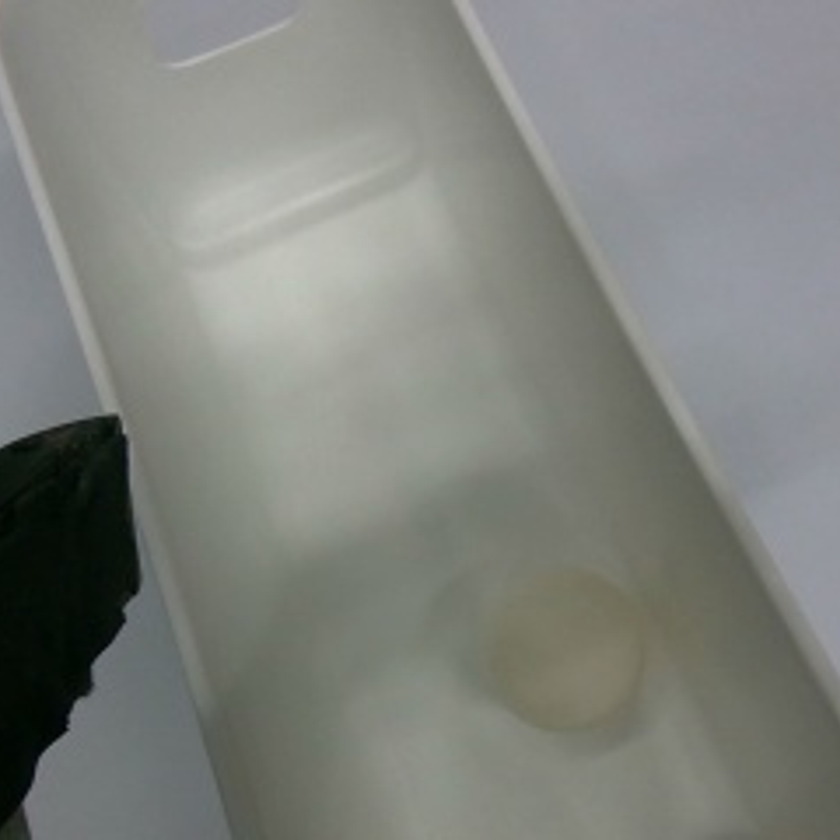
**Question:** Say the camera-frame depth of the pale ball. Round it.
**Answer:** Close to 21 cm.

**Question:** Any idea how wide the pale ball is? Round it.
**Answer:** 4 cm

